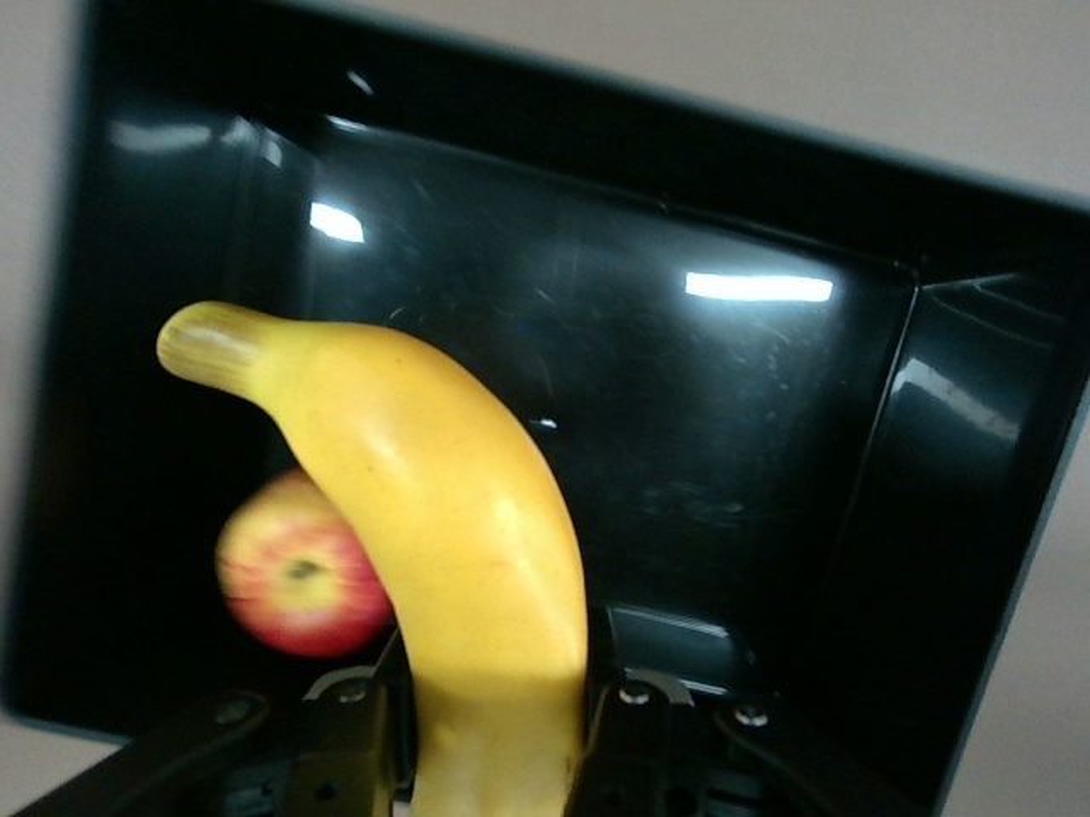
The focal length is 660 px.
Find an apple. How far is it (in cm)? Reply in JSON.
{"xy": [300, 586], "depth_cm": 23.9}
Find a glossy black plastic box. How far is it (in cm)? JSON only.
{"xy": [789, 358], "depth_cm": 29.3}
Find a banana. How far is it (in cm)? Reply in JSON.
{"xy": [433, 472], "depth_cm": 11.7}
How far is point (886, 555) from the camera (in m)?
0.276
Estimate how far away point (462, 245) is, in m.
0.285
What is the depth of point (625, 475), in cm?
30.0
